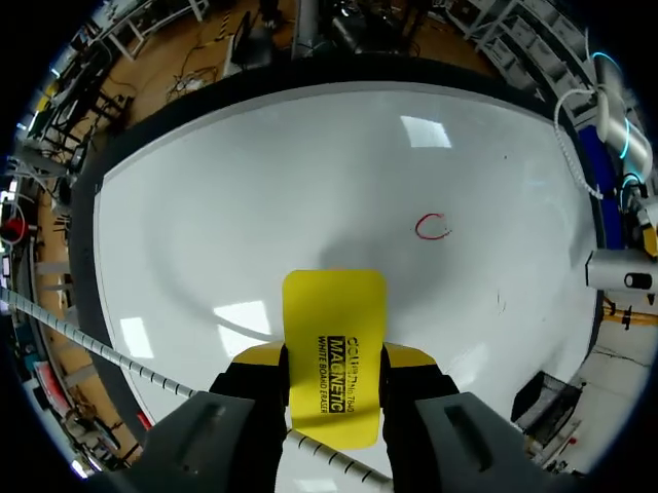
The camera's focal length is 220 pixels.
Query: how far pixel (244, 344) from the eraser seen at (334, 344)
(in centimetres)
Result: 10.4 centimetres
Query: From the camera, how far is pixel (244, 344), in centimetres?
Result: 15.6 centimetres
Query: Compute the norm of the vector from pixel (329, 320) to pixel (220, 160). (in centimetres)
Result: 16.1 centimetres
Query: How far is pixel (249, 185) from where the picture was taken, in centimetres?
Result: 16.0 centimetres
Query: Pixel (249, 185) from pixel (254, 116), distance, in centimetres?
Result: 7.1 centimetres
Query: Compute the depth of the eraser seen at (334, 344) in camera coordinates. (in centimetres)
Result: 9.3 centimetres
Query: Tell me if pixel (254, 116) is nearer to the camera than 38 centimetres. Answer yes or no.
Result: yes
